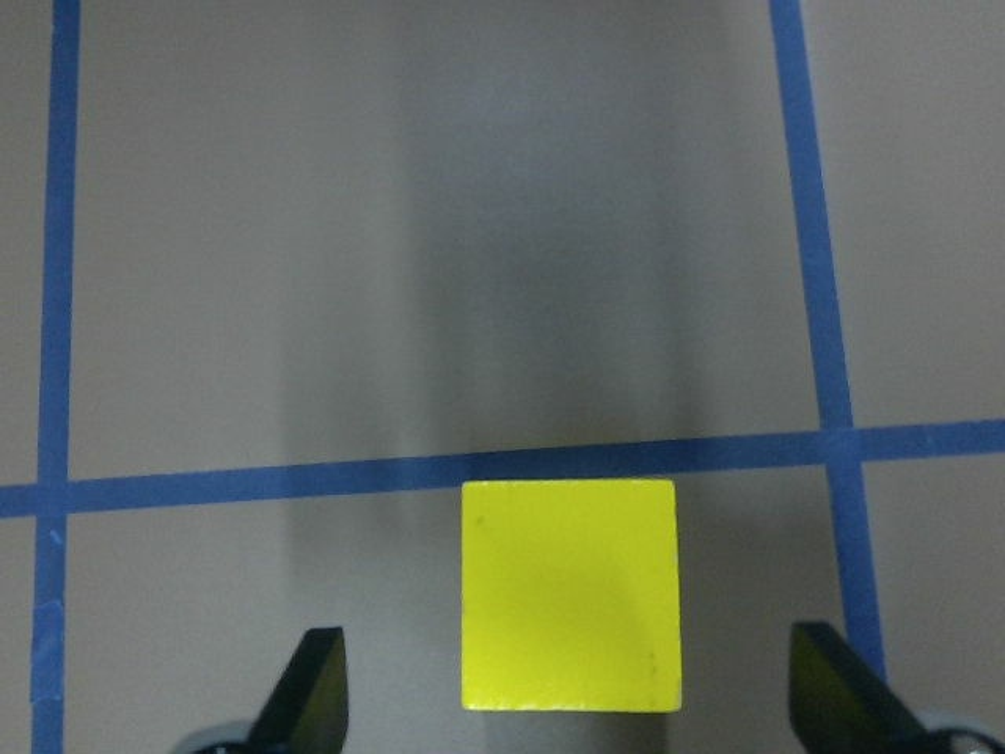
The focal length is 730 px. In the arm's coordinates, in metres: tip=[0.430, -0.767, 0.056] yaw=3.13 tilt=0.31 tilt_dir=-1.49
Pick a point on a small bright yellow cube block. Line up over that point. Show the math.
Small bright yellow cube block: at (569, 594)
Spot straight below the gripper: (562, 637)
Gap right in the picture ≈ 0.002 m
Gap up in the picture ≈ 0.009 m
Picture right, in the arm's axes = (cos(yaw), sin(yaw)) = (cos(3.13), sin(3.13)) = (-1.000, 0.012)
Picture up, in the arm's axes = (-sin(yaw), cos(yaw)) = (-0.012, -1.000)
Move = gap right × picture right + gap up × picture up = 0.002 × (-1.000, 0.012) + 0.009 × (-0.012, -1.000) = (-0.002, -0.009) m
Target = tip + move = (0.430, -0.767) + (-0.002, -0.009) = (0.428, -0.776) m
Length of the move = √((-0.002)² + (-0.009)²) = 0.009 m
Lined up before the move (within 0.02 m)? 0.009 < 0.02, so yes
